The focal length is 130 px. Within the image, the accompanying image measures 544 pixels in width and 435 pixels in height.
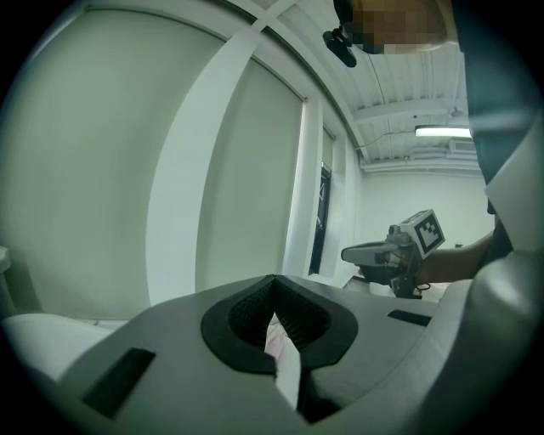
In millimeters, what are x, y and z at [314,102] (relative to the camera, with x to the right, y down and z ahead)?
(462, -1275, 1152)

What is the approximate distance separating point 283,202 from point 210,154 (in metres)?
0.737

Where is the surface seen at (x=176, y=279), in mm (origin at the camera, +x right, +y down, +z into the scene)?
(-422, 283, 445)

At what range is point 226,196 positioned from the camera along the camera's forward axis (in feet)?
2.550

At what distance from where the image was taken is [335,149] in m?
1.693

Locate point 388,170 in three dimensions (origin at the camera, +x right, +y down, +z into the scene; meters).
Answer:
(2.247, -0.861, 1.955)

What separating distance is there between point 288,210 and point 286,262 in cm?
50.0

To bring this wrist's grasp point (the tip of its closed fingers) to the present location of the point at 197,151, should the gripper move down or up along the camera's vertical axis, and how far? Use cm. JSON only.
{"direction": "up", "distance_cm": 33.2}

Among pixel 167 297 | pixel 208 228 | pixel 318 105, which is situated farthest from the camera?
pixel 318 105

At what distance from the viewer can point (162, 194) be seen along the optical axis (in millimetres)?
412

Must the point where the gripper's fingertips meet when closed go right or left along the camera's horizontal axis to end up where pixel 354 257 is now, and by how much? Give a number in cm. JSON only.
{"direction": "right", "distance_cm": 14.4}

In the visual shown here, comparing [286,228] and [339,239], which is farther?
[339,239]

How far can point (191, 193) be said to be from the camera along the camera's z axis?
0.491 m

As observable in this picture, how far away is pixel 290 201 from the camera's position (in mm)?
1197

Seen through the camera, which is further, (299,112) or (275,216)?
(299,112)

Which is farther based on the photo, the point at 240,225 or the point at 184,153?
the point at 240,225

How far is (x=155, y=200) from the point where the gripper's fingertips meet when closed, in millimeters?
555

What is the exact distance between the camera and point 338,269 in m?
1.738

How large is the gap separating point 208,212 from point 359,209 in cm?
249.8

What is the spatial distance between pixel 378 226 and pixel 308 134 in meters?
2.245

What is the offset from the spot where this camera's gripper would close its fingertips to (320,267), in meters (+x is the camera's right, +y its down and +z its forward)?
(0.686, 0.741, 1.665)

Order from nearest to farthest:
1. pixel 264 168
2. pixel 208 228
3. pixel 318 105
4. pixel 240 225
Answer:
1. pixel 208 228
2. pixel 240 225
3. pixel 264 168
4. pixel 318 105

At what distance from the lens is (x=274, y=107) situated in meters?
0.983

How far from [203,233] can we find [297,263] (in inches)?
33.61

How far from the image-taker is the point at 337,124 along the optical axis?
1438 millimetres

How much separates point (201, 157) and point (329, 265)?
75.74 inches

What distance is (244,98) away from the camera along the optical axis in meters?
0.785
